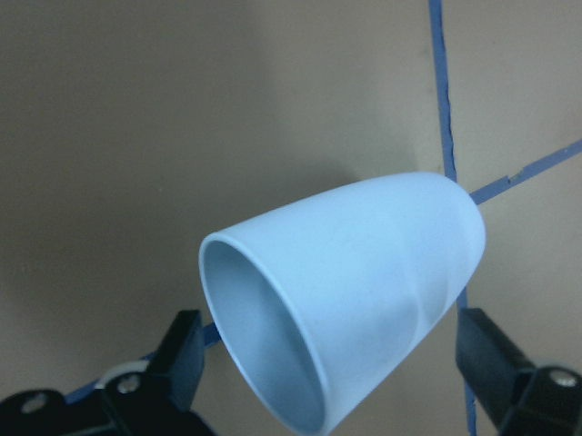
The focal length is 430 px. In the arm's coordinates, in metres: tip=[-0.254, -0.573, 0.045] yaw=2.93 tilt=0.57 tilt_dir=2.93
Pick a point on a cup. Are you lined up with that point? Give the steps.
Cup: at (326, 286)
Going straight down, the gripper lands at: (329, 319)
Error right in the image ≈ -0.019 m
Error up in the image ≈ 0.025 m
Image right, in the arm's axes = (cos(yaw), sin(yaw)) = (cos(2.93), sin(2.93)) = (-0.978, 0.210)
Image up, in the arm's axes = (-sin(yaw), cos(yaw)) = (-0.210, -0.978)
Move = error right × image right + error up × image up = -0.019 × (-0.978, 0.210) + 0.025 × (-0.210, -0.978) = (0.013, -0.028) m
New position = tip + move = (-0.254, -0.573) + (0.013, -0.028) = (-0.241, -0.601) m
Length of the move = √(0.013² + (-0.028)²) = 0.031 m
Lined up (within 0.02 m)? 0.031 ≥ 0.02, so no
